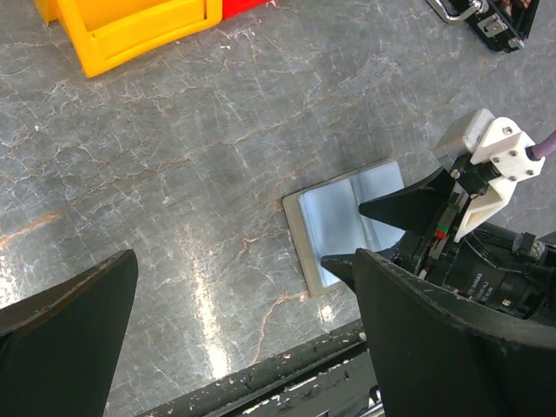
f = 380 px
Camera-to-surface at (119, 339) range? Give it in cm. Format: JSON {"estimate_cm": 12.1}
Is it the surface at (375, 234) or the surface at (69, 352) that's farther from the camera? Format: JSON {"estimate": "surface at (375, 234)"}
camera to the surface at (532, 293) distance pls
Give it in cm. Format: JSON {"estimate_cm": 26.1}
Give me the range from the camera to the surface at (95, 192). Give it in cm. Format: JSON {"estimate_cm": 27.5}
